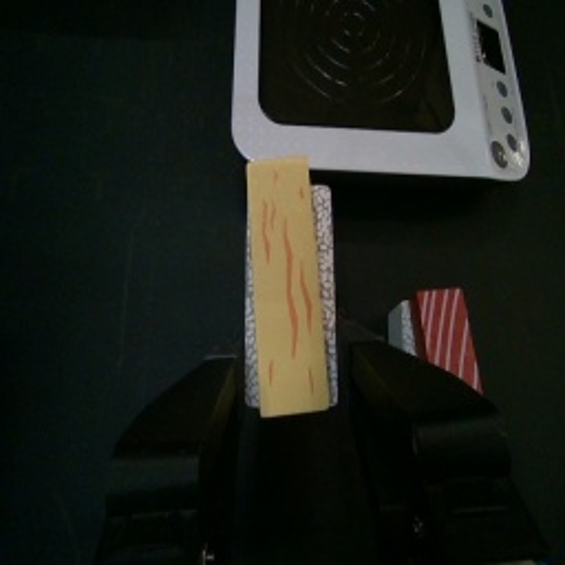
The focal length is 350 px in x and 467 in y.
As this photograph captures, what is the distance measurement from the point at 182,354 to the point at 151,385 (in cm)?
1.7

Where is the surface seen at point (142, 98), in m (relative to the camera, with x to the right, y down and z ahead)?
(-0.079, -0.078, 0.191)

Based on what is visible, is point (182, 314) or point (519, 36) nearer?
point (182, 314)

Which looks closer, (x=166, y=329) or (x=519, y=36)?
(x=166, y=329)

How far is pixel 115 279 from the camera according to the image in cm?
17.0

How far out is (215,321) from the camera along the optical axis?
167 millimetres

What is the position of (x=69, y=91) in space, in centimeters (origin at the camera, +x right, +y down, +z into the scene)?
(-11.9, -8.1, 19.1)

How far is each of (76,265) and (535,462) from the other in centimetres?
23.2

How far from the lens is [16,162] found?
7.07 inches

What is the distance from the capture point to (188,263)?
173 mm

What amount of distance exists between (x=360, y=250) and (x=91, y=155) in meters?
0.15

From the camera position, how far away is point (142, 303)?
168 mm

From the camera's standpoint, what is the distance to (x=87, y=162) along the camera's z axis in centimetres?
18.2

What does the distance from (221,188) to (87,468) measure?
0.12 m

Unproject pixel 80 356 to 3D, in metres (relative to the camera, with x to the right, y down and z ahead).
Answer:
(-0.095, 0.025, 0.161)

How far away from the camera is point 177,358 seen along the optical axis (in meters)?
0.16

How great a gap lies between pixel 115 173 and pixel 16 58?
0.268ft

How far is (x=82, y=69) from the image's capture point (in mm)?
194

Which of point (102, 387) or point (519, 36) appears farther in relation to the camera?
point (519, 36)

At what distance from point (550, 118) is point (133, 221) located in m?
0.24

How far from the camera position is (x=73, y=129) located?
7.31 inches
